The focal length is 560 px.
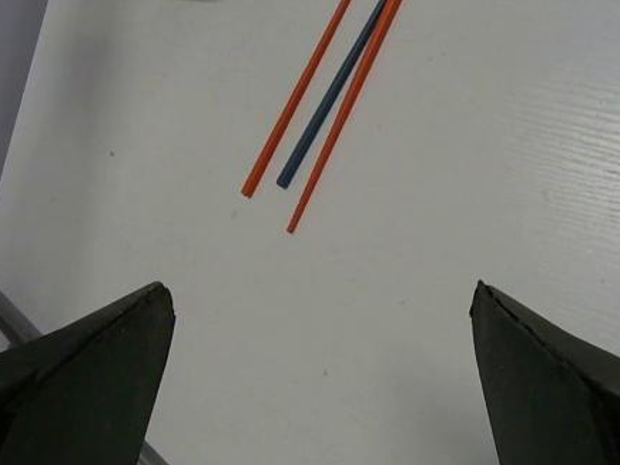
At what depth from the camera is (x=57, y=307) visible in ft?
1.95

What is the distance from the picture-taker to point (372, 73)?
14.20 inches

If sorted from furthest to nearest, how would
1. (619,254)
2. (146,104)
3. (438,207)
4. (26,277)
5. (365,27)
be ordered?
(26,277) > (146,104) > (365,27) > (438,207) > (619,254)

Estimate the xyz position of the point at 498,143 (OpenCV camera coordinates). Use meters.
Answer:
(0.102, -0.048, 0.297)

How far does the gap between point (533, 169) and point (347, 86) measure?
0.473ft

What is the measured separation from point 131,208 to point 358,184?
0.26 metres

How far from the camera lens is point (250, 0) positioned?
0.45 metres

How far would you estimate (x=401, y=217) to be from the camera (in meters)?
0.33

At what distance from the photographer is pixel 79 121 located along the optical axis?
0.62 m

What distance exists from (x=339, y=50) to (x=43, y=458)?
340mm

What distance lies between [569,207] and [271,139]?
0.22 m

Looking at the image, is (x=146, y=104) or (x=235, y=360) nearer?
(x=235, y=360)

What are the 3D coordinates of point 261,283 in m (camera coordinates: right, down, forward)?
(-0.034, 0.036, 0.402)

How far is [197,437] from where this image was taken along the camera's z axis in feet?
1.40

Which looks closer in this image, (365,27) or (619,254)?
(619,254)

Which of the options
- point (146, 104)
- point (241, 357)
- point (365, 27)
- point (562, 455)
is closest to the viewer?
point (562, 455)

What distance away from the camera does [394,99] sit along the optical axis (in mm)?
347

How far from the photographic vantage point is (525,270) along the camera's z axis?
0.28 meters

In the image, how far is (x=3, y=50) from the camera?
0.73 m

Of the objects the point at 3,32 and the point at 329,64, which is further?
the point at 3,32

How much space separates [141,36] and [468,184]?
0.39 meters

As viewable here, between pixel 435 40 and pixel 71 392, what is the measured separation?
0.980ft

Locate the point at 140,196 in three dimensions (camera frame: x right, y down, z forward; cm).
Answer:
(-15.4, -3.3, 51.9)
